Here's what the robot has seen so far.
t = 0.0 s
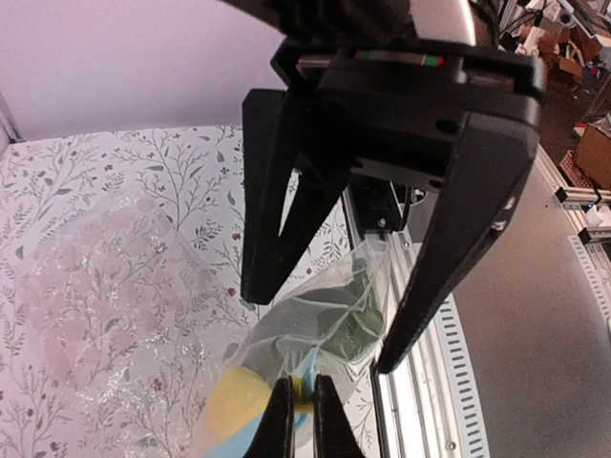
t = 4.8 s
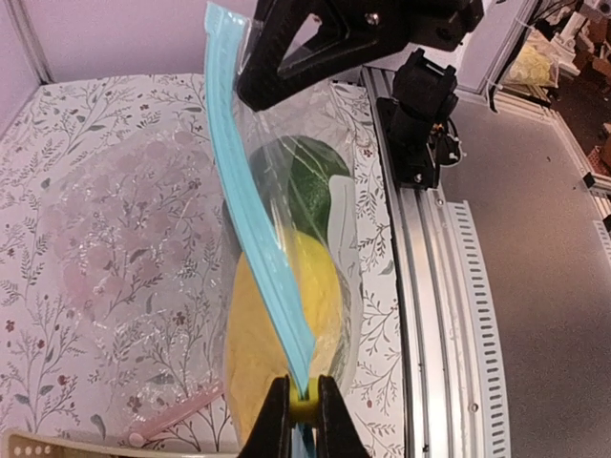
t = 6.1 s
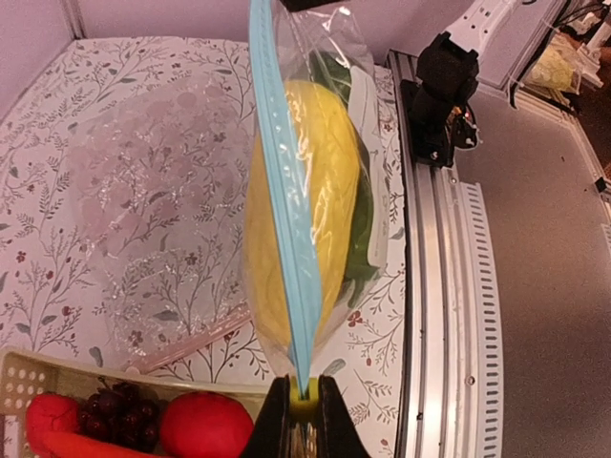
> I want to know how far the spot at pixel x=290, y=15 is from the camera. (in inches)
around 5.8 in
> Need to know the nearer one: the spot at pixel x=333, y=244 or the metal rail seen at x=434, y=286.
the spot at pixel x=333, y=244
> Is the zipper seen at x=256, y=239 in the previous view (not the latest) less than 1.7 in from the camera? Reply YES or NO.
NO
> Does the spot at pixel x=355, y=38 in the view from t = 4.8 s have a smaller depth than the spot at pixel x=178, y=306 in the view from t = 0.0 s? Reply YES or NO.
YES
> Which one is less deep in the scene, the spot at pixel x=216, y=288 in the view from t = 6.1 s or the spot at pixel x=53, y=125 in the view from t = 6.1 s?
the spot at pixel x=216, y=288 in the view from t = 6.1 s
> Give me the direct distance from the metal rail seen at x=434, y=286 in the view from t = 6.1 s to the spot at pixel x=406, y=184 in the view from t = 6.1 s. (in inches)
around 5.8 in
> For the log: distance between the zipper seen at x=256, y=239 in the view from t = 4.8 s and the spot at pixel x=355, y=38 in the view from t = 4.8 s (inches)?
around 3.9 in
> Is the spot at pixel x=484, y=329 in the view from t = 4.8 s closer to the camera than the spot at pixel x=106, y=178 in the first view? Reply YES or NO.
YES
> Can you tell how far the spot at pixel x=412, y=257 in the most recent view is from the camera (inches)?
around 14.7 in
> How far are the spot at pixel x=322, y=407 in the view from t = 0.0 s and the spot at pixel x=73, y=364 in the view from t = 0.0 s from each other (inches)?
around 14.9 in
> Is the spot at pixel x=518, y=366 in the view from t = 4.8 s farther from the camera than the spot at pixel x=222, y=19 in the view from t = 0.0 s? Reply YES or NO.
NO
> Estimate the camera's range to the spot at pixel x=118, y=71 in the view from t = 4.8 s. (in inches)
around 22.9 in
